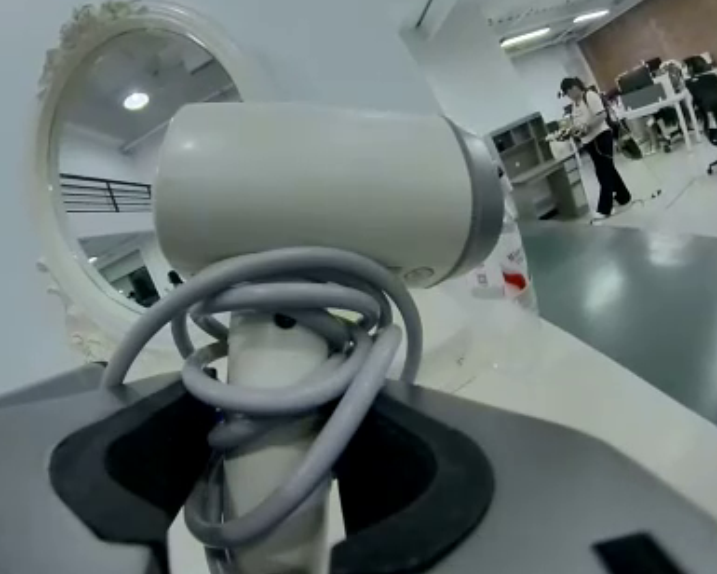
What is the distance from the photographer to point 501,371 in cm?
35.0

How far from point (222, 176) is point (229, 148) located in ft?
0.033

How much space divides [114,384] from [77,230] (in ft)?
1.940

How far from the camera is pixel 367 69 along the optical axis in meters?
0.364

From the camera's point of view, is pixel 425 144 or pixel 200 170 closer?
pixel 200 170

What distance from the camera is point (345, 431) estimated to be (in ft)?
0.279

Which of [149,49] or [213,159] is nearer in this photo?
[213,159]

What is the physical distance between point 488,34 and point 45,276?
4.585 m

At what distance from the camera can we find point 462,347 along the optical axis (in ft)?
1.114

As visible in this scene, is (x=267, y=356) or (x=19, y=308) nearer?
(x=267, y=356)

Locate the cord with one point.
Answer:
(298, 319)

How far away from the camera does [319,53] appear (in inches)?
13.33

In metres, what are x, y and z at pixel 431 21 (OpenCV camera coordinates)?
(1.003, -2.753, 2.320)

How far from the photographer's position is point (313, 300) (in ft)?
0.302

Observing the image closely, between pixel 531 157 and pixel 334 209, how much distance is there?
3.826 metres

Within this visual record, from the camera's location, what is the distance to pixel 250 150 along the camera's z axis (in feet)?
0.256

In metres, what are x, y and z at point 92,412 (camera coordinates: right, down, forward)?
(-0.067, 0.038, 0.052)

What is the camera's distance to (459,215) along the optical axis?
10.0cm
